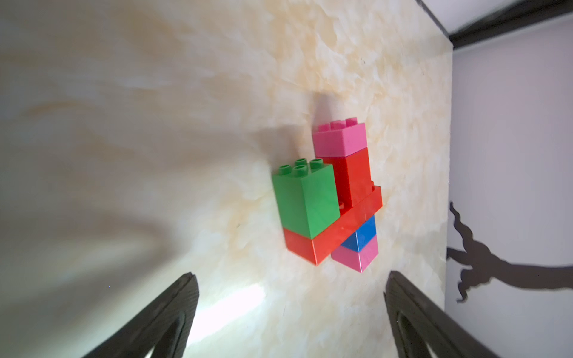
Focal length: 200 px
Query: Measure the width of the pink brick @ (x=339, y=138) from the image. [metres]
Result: Probably around 0.030 m.
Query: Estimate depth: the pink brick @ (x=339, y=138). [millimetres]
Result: I'd say 160 mm.
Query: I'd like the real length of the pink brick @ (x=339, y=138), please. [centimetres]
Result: around 4.5 cm
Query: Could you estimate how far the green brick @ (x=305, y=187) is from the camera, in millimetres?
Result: 132 mm from the camera.
